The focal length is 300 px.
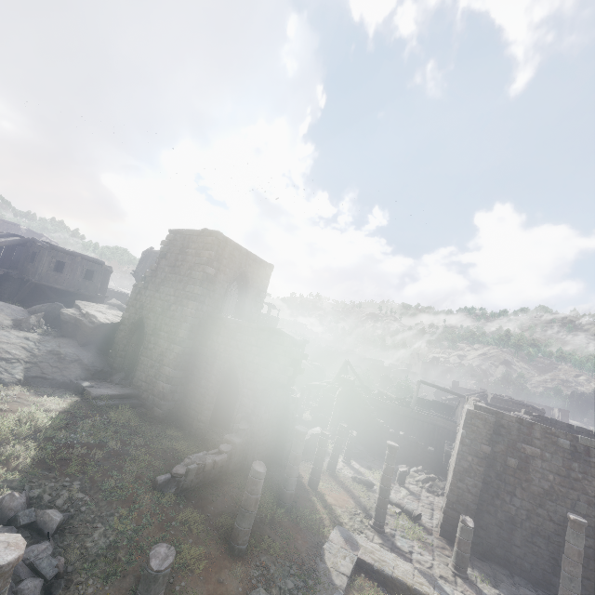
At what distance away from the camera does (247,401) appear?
14438mm

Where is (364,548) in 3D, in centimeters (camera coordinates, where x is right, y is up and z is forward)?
(269, -1001, 1189)

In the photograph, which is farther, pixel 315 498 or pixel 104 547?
pixel 315 498

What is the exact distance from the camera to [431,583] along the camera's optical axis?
432 inches

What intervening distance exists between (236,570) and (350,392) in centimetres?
2023

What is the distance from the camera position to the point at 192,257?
1716 centimetres

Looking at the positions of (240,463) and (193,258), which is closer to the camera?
(240,463)

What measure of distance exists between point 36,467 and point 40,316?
12322mm

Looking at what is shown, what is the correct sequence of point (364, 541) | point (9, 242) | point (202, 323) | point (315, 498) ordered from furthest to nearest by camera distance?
point (9, 242), point (202, 323), point (315, 498), point (364, 541)

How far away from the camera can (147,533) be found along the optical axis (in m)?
8.60

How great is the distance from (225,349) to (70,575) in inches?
385

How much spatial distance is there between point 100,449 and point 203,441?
518cm

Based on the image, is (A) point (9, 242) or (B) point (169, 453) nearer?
(B) point (169, 453)

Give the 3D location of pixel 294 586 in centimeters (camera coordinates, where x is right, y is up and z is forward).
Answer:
(-10, -893, 920)

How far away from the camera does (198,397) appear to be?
52.2ft

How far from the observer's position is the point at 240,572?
28.6 ft

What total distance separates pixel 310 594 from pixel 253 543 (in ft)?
7.41

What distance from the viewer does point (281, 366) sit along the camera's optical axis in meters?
14.0

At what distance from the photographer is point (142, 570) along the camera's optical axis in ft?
25.1

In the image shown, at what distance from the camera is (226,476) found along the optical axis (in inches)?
501

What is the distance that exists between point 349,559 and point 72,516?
9.48 metres

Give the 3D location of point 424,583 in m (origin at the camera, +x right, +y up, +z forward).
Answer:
(4.61, -10.38, 10.80)

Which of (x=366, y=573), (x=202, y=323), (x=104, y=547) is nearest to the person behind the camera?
(x=104, y=547)
